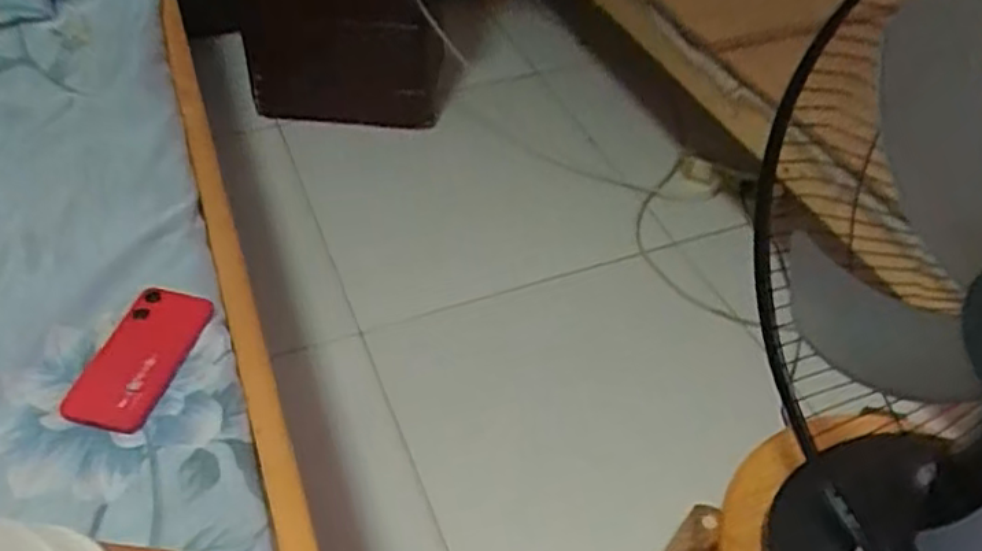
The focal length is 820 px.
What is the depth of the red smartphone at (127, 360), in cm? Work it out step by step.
Opposite edges: (180, 292), (90, 427)
Physical size across the line of sight ≈ 15.2 cm
Apparent size = sqrt((180 - 90)^2 + (427 - 292)^2) = 162 px
Distance from the camera = focal length * physical size / apparent size = 820 * 15.2 / 162 = 76.9 cm
